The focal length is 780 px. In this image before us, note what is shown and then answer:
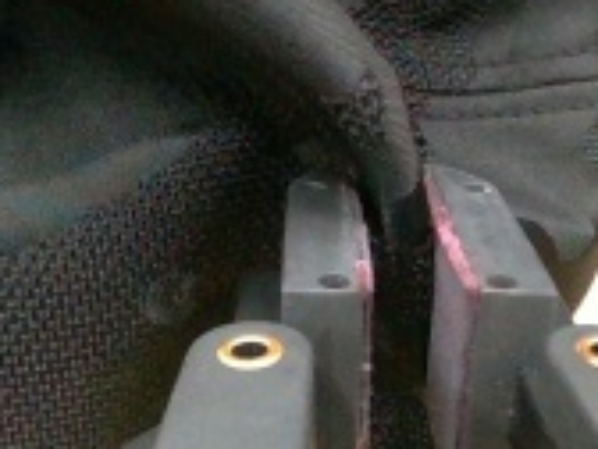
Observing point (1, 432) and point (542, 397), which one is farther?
point (1, 432)

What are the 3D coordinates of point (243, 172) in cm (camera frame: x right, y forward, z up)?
(-0.7, 10.6, 0.7)

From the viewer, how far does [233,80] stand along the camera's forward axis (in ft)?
0.327

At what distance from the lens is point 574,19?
14.9 centimetres

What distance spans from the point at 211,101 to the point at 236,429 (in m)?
0.052

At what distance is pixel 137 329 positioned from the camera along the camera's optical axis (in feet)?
0.337

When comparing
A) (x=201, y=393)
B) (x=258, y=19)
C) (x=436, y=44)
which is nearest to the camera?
(x=201, y=393)

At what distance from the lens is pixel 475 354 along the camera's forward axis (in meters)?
0.078

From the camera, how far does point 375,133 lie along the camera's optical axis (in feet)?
0.310

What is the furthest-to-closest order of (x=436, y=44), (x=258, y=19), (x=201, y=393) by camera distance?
(x=436, y=44)
(x=258, y=19)
(x=201, y=393)

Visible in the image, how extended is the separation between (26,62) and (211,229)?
34 millimetres

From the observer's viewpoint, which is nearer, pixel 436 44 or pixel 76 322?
pixel 76 322

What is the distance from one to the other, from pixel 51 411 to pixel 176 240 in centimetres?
2.7

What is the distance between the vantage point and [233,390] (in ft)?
0.221

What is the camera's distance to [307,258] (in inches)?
3.33

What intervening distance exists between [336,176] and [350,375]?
30 mm

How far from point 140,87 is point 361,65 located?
0.101 feet

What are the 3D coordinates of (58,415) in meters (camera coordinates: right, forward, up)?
(-0.030, 0.099, -0.024)

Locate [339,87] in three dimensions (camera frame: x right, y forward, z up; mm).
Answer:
(5, 94, 17)

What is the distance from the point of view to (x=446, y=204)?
9.6cm

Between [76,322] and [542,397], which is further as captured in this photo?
[76,322]

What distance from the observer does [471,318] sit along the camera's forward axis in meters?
0.078
